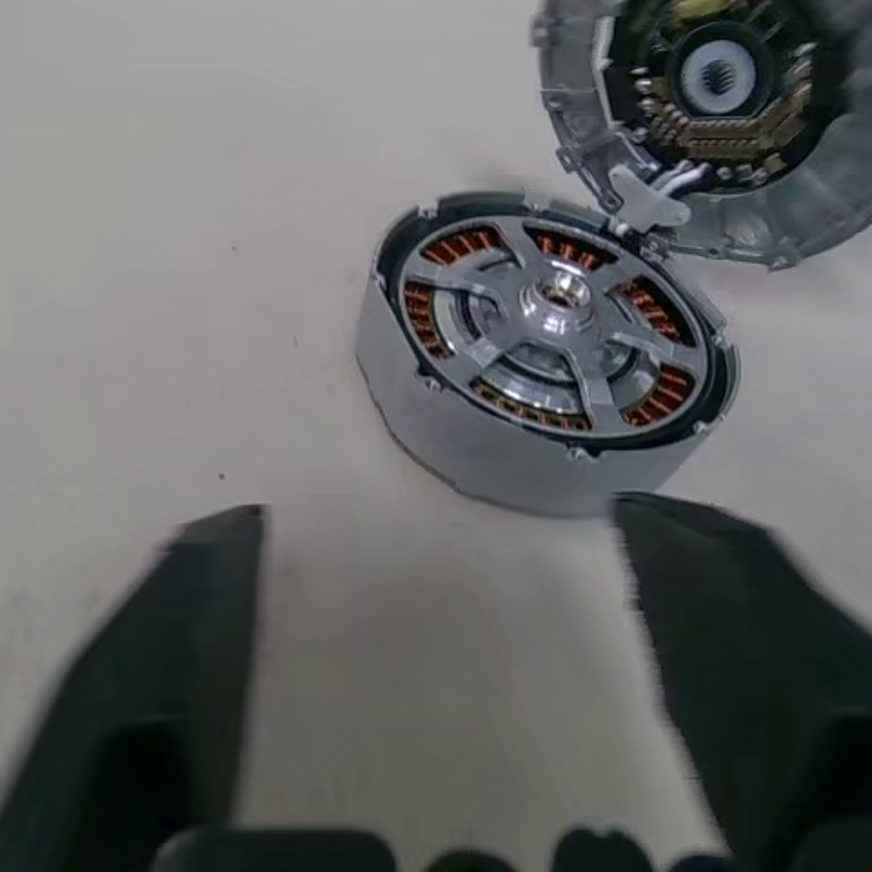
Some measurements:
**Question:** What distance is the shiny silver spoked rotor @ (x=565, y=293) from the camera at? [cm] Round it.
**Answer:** approx. 17 cm

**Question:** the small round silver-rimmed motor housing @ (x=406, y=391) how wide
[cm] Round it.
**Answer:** approx. 9 cm

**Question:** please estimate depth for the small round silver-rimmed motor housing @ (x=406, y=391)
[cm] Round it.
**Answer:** approx. 16 cm

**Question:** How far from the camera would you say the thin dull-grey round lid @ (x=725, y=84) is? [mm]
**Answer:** approx. 162 mm

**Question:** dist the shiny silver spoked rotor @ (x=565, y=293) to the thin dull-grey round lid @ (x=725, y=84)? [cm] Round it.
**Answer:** approx. 6 cm

